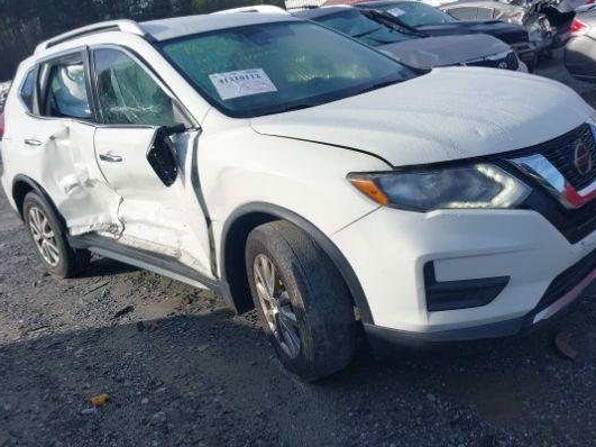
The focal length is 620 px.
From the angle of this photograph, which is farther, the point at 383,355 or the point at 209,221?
the point at 209,221

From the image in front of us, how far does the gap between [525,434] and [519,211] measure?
35.7 inches

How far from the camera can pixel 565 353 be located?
2.92m

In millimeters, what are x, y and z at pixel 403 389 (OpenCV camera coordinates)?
(500, 784, 2916)

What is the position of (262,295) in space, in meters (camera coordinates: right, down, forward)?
(-0.18, 0.37, 3.11)

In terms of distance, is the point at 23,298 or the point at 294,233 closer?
the point at 294,233

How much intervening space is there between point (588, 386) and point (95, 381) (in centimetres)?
254

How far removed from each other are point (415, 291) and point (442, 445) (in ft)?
2.23

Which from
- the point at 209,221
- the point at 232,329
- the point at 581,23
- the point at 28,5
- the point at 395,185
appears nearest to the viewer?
the point at 395,185

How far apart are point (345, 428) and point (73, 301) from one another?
2.84m

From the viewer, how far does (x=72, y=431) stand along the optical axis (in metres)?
3.03

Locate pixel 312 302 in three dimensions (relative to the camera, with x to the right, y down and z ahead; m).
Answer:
(0.06, 0.34, 2.68)

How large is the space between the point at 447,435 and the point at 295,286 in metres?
0.89

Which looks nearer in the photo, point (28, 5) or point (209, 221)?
point (209, 221)

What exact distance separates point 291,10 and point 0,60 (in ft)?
126

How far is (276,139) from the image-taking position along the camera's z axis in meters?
2.77

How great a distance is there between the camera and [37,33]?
45853 mm

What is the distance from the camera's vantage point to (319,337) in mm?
2720

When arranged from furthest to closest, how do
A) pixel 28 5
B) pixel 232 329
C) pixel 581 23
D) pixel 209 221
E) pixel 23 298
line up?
pixel 28 5
pixel 581 23
pixel 23 298
pixel 232 329
pixel 209 221

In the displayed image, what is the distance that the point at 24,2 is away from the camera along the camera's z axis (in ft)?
153

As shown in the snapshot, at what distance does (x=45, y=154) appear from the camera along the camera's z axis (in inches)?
176

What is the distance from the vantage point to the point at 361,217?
95.7 inches

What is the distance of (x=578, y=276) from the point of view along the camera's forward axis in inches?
103
